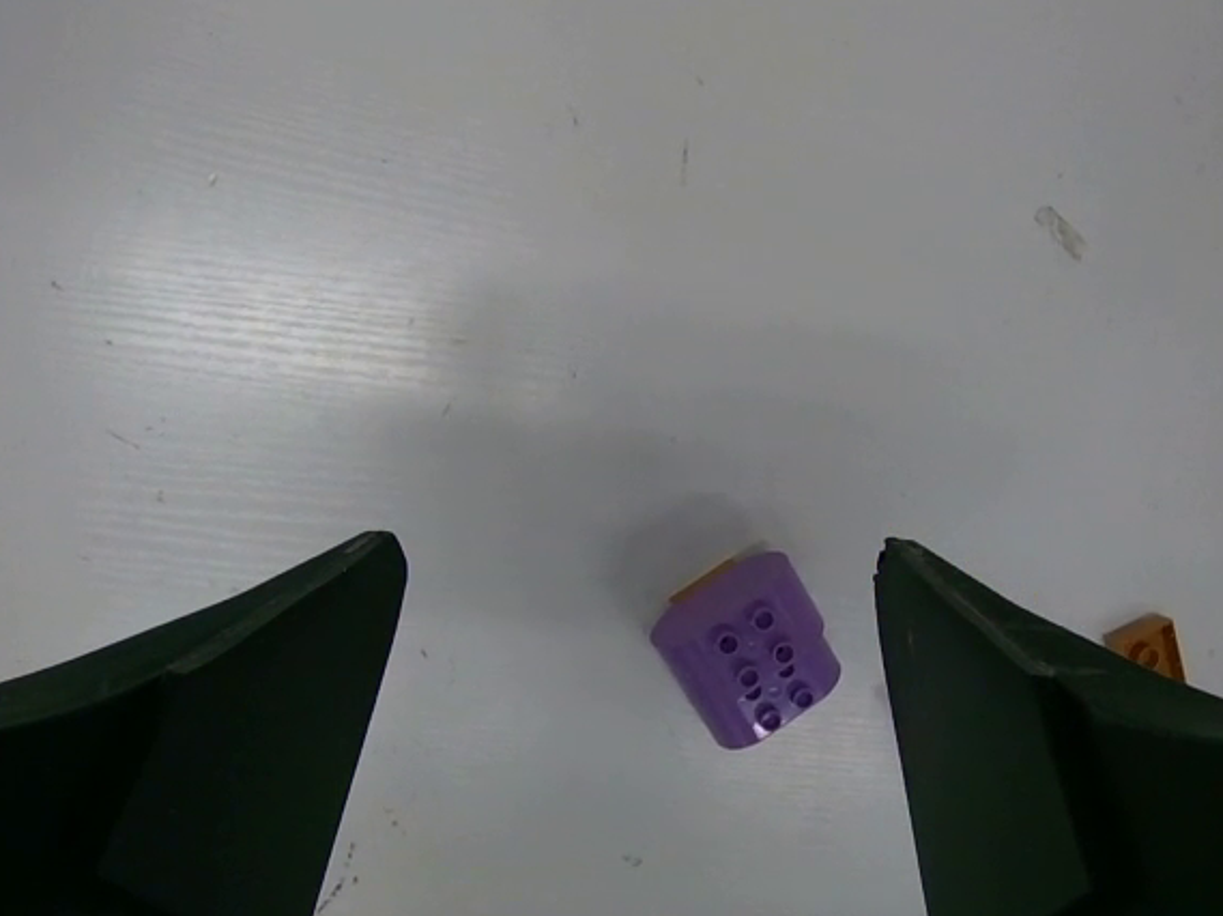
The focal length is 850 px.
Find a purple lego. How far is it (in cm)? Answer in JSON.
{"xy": [751, 656], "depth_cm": 31.5}
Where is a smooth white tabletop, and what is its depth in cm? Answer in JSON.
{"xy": [615, 196], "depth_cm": 32.8}
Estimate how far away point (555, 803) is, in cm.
35.5
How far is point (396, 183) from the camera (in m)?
0.310
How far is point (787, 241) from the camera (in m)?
0.345
